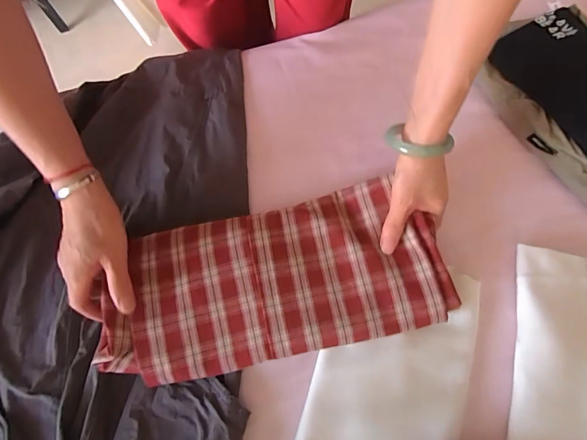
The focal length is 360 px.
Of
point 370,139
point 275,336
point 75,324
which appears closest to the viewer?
point 275,336

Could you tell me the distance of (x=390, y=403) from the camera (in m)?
0.36

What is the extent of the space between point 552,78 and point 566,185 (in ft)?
0.50

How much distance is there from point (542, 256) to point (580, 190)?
10.2 centimetres

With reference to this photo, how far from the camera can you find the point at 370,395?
0.37m

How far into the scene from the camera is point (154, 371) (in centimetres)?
36.6

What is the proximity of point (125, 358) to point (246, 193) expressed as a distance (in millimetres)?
225

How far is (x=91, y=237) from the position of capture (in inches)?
13.49

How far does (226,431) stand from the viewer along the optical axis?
1.172 feet

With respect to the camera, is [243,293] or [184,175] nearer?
[243,293]

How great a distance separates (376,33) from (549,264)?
0.39 metres

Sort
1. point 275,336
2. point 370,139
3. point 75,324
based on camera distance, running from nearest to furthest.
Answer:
1. point 275,336
2. point 75,324
3. point 370,139

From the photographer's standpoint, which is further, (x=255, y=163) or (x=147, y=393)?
(x=255, y=163)

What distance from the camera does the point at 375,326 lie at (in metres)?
0.37

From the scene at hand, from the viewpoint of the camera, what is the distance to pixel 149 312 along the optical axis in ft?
1.23

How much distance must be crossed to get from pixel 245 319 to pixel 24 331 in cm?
25.8

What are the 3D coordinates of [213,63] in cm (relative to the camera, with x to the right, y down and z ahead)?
(-11.4, -22.5, 51.8)

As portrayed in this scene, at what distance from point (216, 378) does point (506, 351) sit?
310 millimetres

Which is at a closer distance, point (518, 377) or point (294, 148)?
point (518, 377)

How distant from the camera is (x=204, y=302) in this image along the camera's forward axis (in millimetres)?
380

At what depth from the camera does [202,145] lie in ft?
1.54

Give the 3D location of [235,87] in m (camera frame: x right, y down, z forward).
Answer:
(-0.080, -0.183, 0.498)

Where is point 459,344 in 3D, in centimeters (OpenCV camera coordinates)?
(17.7, 13.2, 38.5)
